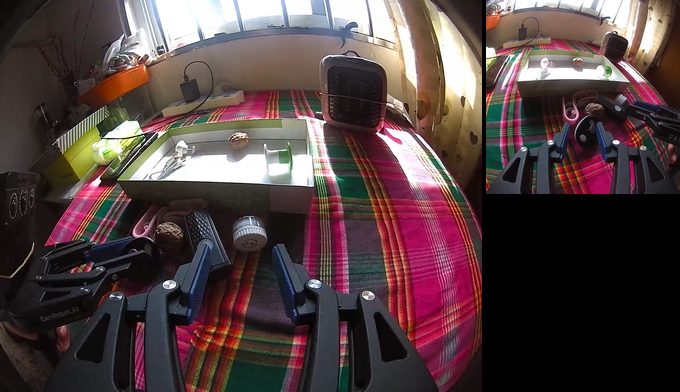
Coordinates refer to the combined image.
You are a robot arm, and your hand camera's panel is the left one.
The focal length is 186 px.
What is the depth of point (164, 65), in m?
0.500
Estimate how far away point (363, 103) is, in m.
0.216
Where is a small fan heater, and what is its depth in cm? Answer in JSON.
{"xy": [354, 92], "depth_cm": 21.3}
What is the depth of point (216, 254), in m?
0.134
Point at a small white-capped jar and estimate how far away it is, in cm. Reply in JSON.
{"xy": [249, 233], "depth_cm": 13.7}
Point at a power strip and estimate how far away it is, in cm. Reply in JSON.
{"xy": [204, 102], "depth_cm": 45.9}
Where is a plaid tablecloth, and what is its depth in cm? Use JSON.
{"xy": [391, 210], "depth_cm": 14.8}
